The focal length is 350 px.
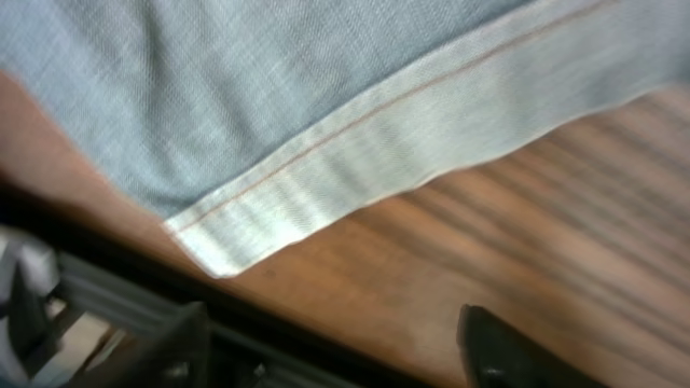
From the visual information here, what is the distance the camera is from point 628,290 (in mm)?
128

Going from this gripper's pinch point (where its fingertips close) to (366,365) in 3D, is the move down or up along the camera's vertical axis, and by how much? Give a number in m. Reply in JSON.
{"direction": "down", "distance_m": 0.061}

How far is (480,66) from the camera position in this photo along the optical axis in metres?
0.095

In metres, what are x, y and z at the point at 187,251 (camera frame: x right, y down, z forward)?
(-0.077, 0.029, 0.174)

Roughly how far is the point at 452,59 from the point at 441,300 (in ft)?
0.339

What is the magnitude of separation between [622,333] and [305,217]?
139 millimetres

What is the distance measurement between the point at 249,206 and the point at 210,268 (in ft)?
0.175

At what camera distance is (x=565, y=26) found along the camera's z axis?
0.278ft

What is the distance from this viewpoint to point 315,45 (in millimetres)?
101

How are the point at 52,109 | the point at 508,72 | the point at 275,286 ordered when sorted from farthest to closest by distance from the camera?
the point at 275,286
the point at 52,109
the point at 508,72

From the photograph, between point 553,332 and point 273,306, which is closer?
point 553,332

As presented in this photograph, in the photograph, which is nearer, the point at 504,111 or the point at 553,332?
the point at 504,111

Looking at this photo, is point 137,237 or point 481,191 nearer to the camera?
point 481,191

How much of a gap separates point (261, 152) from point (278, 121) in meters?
0.016

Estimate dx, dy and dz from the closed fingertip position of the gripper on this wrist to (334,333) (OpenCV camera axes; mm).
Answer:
(-4, 41, 94)

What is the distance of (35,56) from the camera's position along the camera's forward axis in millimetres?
126

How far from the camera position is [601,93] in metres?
0.092

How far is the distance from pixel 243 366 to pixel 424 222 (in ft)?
0.431

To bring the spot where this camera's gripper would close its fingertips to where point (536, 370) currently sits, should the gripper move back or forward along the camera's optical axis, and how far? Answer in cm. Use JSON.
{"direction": "back", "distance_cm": 3.3}

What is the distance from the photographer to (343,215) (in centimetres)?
13.7

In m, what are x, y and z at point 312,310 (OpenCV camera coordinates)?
(-0.015, 0.061, 0.181)

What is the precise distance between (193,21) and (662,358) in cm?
22.0

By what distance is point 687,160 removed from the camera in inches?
3.81

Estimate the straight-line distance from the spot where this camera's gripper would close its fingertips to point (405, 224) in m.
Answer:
0.051

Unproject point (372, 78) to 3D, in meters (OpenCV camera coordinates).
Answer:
(0.009, -0.034, 0.103)

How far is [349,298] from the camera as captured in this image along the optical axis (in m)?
0.167

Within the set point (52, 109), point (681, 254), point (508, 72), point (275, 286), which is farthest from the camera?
point (275, 286)
